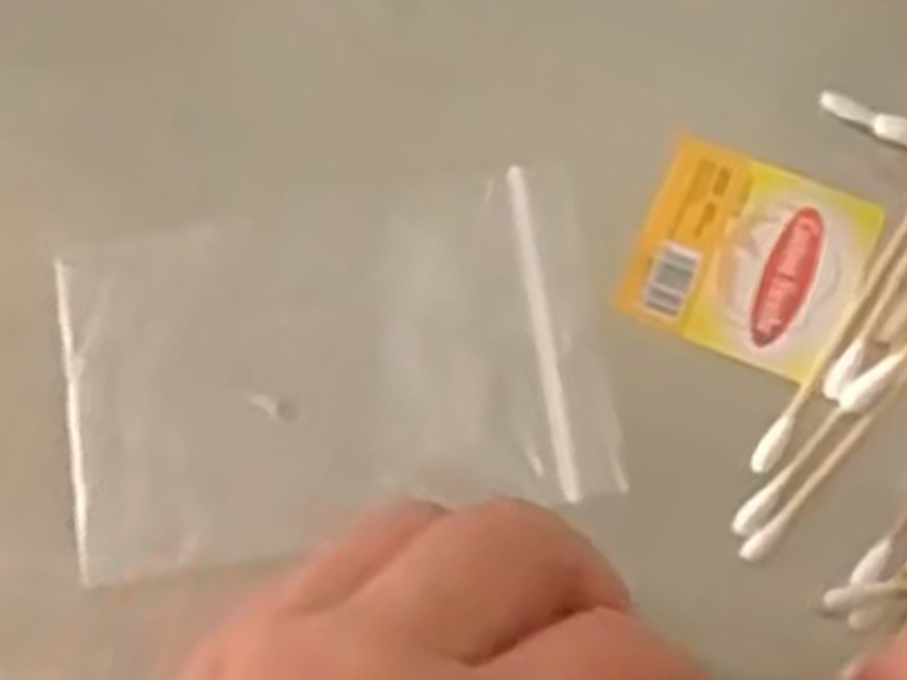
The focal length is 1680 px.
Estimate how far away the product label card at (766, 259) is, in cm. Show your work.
Edges: (647, 213), (854, 296)
Physical span ≈ 4.4 cm
Apparent span = √((854 - 647)² + (296 - 213)²) = 223 px
Depth = focal length · physical span / apparent span = 1680 · 4.4 / 223 = 33.1 cm
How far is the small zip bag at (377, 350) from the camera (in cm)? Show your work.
Edges: (66, 421), (596, 328)
Physical span ≈ 10.4 cm
Apparent span = √((596 - 66)² + (421 - 328)²) = 538 px
Depth = focal length · physical span / apparent span = 1680 · 10.4 / 538 = 32.5 cm
